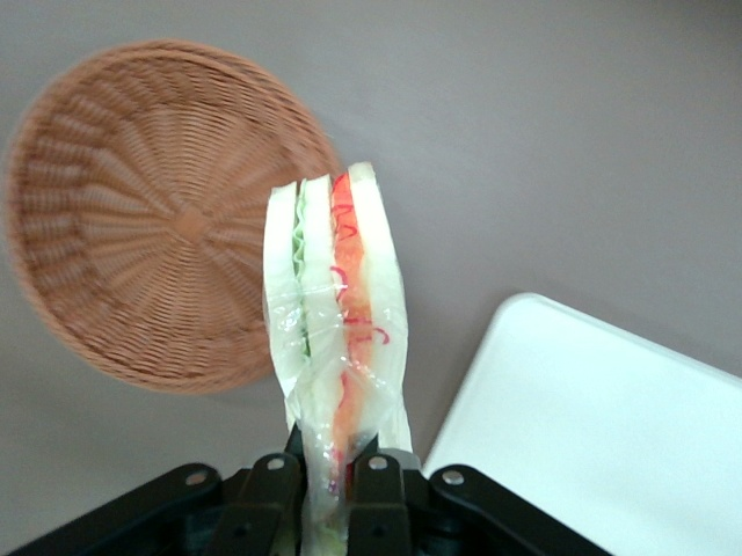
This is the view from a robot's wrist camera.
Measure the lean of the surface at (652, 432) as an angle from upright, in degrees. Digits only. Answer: 90
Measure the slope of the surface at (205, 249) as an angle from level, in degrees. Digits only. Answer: 1
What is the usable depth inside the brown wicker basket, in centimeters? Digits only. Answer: 4.5
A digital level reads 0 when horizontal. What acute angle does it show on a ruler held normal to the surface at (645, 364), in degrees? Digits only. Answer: 90
